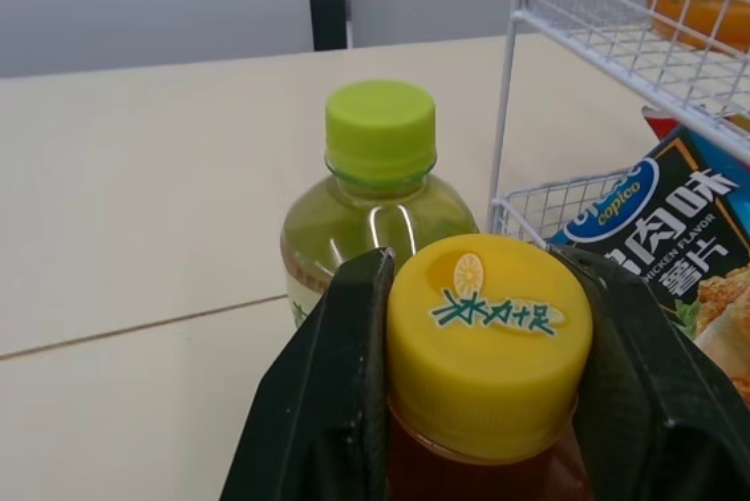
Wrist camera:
Question: A robot reported the green bottle at (x=378, y=198) as the less distant object compared with the yellow cap at (x=491, y=324). Was that report accurate?
1) no 2) yes
Answer: 1

Question: Scanning this photo from top to bottom, which do you reach first, the green bottle at (x=378, y=198) or the yellow cap at (x=491, y=324)?
1) the yellow cap 2) the green bottle
Answer: 2

Question: Were the two exactly the same model, which would appear bigger in this gripper's view, the green bottle at (x=378, y=198) or the yellow cap at (x=491, y=324)?
1) the yellow cap 2) the green bottle
Answer: 1

Question: Which direction, right or left from the camera's perspective, does the green bottle at (x=378, y=198) travel if someone pushes it directly toward the yellow cap at (x=491, y=324)?
1) right 2) left
Answer: 1

Question: To centre the yellow cap at (x=491, y=324) in the frame, would a left or right pan of the camera help?
1) left 2) right
Answer: 2

